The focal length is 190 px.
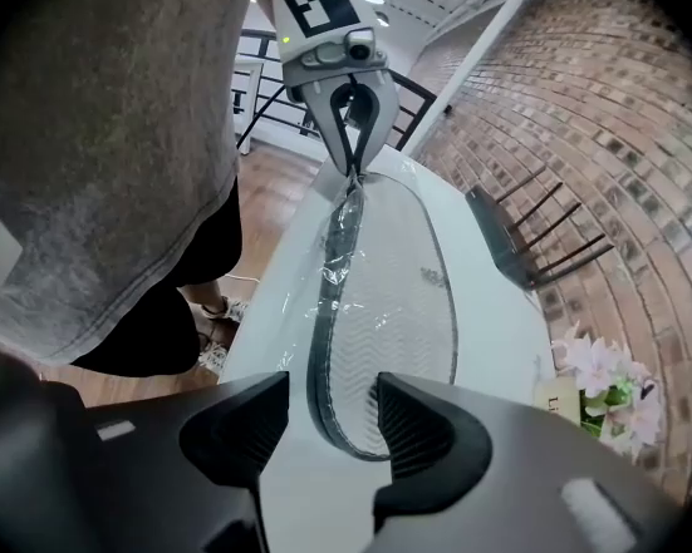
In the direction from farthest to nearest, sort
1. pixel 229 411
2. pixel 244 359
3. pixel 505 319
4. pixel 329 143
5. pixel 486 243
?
pixel 486 243
pixel 505 319
pixel 329 143
pixel 244 359
pixel 229 411

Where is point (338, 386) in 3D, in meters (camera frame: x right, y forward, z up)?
(-0.004, 0.114, -0.072)

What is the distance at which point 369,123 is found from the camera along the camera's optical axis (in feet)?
0.519

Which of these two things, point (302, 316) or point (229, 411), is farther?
point (302, 316)

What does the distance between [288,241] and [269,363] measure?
97mm

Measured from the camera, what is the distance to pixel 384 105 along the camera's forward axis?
0.490ft

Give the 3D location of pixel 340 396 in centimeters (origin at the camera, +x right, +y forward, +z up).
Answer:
(-0.2, 11.2, -7.9)

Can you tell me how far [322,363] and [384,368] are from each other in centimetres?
4.4

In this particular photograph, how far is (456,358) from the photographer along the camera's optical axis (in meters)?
0.170

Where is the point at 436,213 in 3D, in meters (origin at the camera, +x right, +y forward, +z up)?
(0.157, 0.307, 0.108)

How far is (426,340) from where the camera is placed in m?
0.160

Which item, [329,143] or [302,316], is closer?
[302,316]

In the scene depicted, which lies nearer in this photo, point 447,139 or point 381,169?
point 381,169

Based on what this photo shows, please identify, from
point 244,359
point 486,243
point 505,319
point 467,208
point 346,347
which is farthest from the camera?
point 467,208

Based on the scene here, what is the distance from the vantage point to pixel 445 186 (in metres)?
0.410

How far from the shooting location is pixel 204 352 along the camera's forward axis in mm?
592

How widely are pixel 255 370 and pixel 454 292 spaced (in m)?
0.227

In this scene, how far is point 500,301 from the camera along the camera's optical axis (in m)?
0.272

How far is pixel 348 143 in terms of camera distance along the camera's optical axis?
0.545 feet

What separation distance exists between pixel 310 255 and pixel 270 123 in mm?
2035

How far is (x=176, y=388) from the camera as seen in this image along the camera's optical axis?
0.529 meters

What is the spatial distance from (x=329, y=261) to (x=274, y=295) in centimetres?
5.3

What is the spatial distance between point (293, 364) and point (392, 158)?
410 mm
